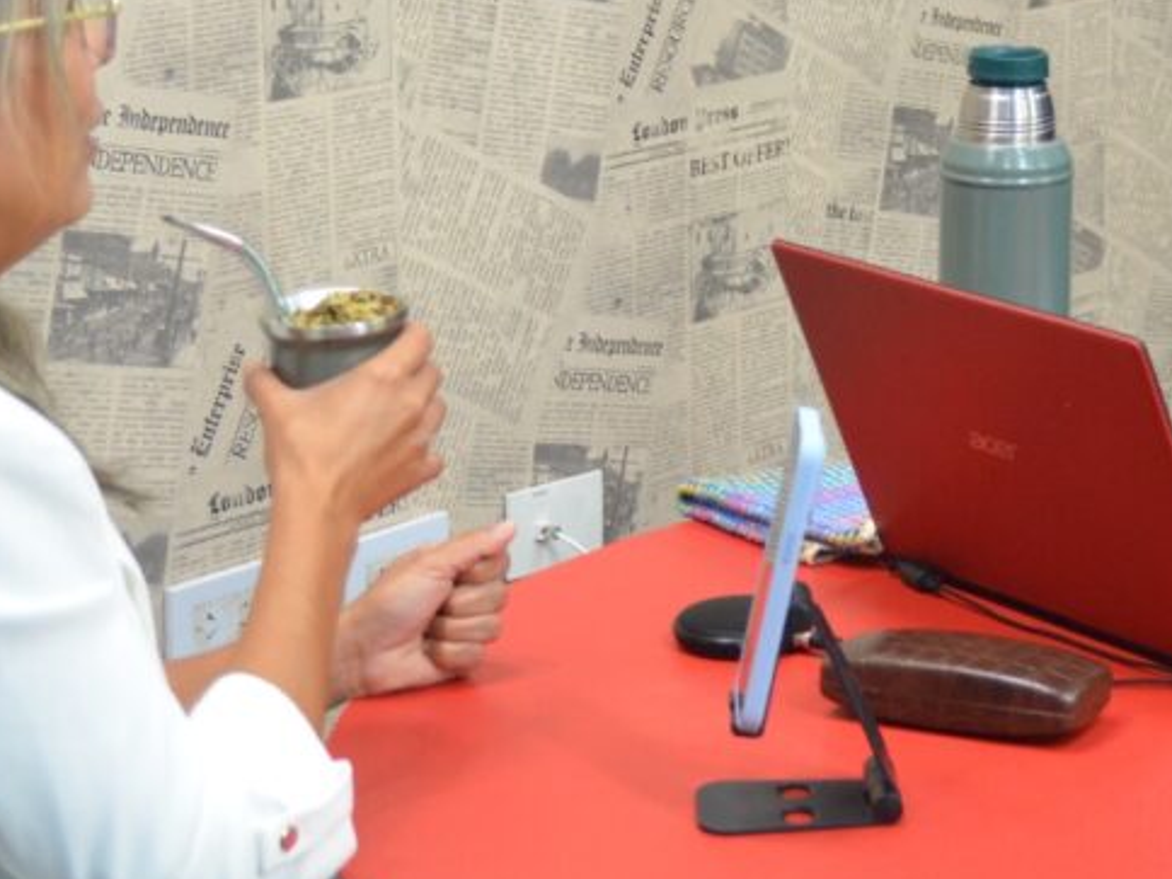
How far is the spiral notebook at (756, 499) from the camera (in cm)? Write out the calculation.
Edge pixels: (683, 513), (865, 500)
Real size: about 12.9 cm
Apparent size = sqrt((865 - 683)^2 + (513 - 500)^2) = 182 px
Focal length: about 3000 px
Distance = focal length * real size / apparent size = 3000 * 12.9 / 182 = 212.6 cm
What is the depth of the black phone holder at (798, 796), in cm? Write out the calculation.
Edge pixels: (798, 586), (798, 832)
Real size: about 13.3 cm
Apparent size = 832 - 586 = 246 px
Distance = focal length * real size / apparent size = 3000 * 13.3 / 246 = 162.2 cm
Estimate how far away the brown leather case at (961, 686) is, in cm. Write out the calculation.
Edge pixels: (848, 672), (1110, 697)
Real size: about 15.2 cm
Apparent size = sqrt((1110 - 848)^2 + (697 - 672)^2) = 263 px
Distance = focal length * real size / apparent size = 3000 * 15.2 / 263 = 173.4 cm
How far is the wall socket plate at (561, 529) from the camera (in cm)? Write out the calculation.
Edge pixels: (598, 470), (513, 575)
Real size: about 14.0 cm
Apparent size = sqrt((598 - 513)^2 + (575 - 470)^2) = 135 px
Distance = focal length * real size / apparent size = 3000 * 14.0 / 135 = 311.1 cm
